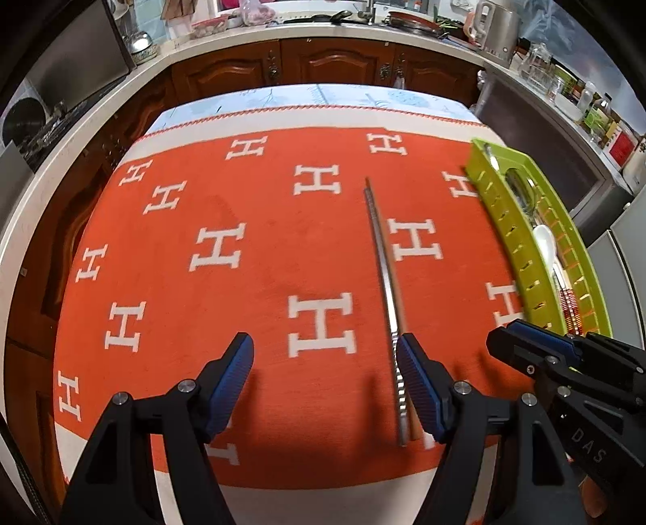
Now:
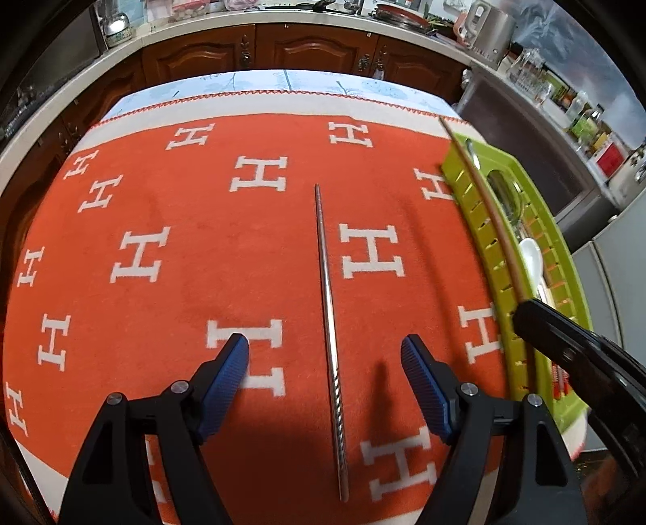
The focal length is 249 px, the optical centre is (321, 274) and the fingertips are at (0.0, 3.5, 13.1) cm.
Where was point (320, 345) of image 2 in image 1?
[382, 312]
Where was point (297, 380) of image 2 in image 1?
[365, 340]
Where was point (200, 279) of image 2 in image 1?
[277, 264]
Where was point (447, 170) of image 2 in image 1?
[471, 171]
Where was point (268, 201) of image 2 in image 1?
[328, 202]
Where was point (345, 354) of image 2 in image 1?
[401, 319]
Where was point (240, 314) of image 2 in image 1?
[315, 290]
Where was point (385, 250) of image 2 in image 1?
[426, 238]
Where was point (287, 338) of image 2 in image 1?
[355, 307]
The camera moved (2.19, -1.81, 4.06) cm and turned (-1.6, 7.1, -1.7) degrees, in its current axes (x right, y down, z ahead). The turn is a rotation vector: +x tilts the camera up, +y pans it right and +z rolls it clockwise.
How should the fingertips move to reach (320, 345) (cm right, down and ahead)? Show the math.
In image 1: (382, 312)
Lens distortion: small
With the camera's turn undone = (382, 312) rotated by (1.6, -7.1, 1.7) degrees = (349, 305)
Shift in y = 305 − 345 = -40 px
Pixels from centre = 305 − 274 = 31 px
Depth = (focal length × move down − pixels from centre × move ahead) / shift = (249 × (-1.81) − 31 × 4.06) / (-40) = (-450.69 − 125.86) / (-40) = -576.55 / (-40) = 14.4 cm
Right of the camera = (x − centre x) × depth / focal length = (320 − 321) × 14.4 / 249 = -0.1 cm
Down from the camera = (y − centre y) × depth / focal length = (345 − 274) × 14.4 / 249 = 4.1 cm
From the fingertips = (right, down, depth) − fingertips = (-0.1, 4.1, 14.4) − (0.0, 3.5, 13.1) = (-0.1, 0.6, 1.3) cm
Would the fingertips close on that exact spot? maybe
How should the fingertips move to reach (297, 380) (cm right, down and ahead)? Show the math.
In image 1: (365, 340)
Lens distortion: too large to triangulate
Depth ≈ 13.3 cm
Right of the camera ≈ -1.4 cm
Down from the camera ≈ 6.1 cm
From the fingertips = (right, down, depth) − fingertips = (-1.4, 6.1, 13.3) − (0.0, 3.5, 13.1) = (-1.4, 2.6, 0.2) cm
Would the fingertips close on that exact spot? no
